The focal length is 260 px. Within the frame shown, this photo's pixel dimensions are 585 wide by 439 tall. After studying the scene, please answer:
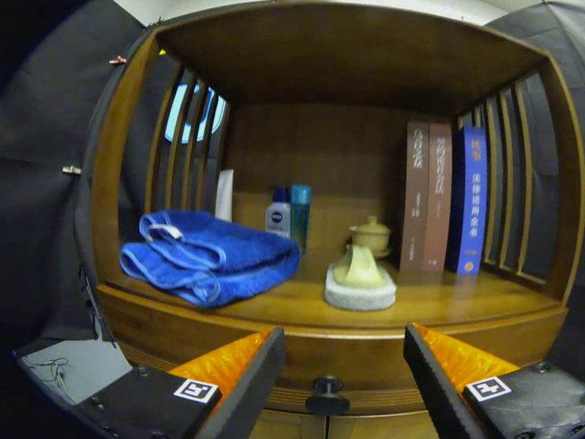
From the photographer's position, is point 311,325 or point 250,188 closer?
point 311,325

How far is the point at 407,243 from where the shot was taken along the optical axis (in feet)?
1.191

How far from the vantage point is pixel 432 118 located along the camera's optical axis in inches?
19.30

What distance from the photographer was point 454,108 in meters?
0.429

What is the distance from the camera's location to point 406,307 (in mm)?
228

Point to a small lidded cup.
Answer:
[372,235]

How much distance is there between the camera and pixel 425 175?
34.6cm

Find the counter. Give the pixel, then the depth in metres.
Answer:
(458, 303), 0.220 metres

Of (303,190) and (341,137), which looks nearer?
(303,190)

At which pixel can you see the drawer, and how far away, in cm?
[341,353], 18.5 cm

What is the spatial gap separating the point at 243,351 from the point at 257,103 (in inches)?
23.37

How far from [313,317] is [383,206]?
0.384m

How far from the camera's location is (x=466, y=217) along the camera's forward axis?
323 mm

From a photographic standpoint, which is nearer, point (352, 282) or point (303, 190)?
point (352, 282)

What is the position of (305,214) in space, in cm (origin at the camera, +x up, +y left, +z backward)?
(1.0, -2.3, -47.8)

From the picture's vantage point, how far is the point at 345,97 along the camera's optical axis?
0.489 meters

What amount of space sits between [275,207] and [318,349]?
365 mm

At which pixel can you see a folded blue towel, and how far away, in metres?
(206,257), 0.259 metres

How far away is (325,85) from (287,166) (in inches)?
8.64

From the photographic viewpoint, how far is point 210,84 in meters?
0.435

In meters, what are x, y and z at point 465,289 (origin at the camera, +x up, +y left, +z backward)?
(-0.103, -0.213, -0.259)
